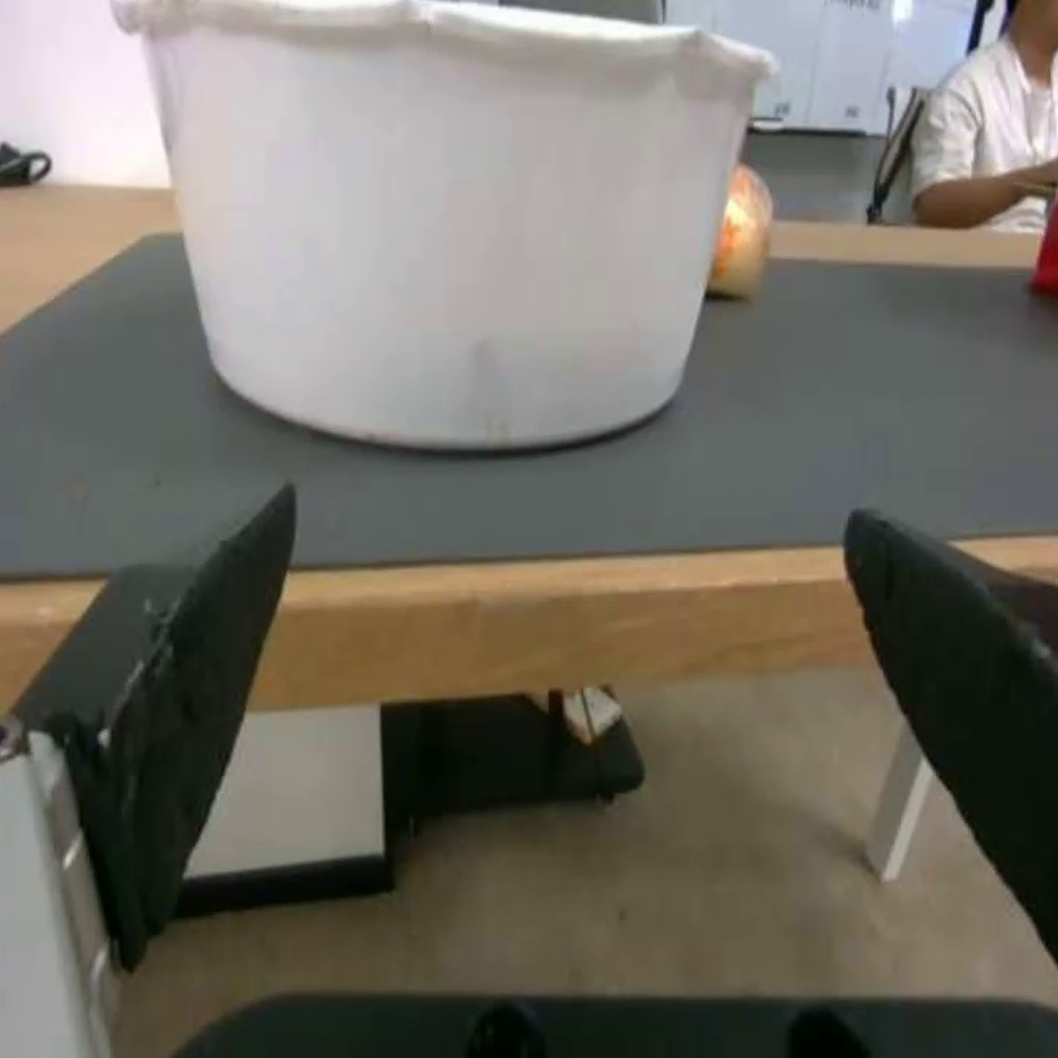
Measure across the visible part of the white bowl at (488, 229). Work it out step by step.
True size ≈ 18.1 cm
Edges: (178, 200), (712, 250)
Apparent size = sqrt((712 - 178)^2 + (250 - 200)^2) = 536 px
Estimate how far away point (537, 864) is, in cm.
114.1
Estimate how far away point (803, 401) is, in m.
0.32
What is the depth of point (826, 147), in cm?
311.4
